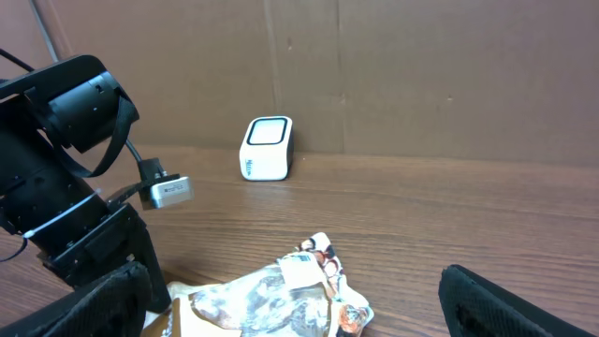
> Distance of the white printed label from the lens? (Unit: cm)
31.3
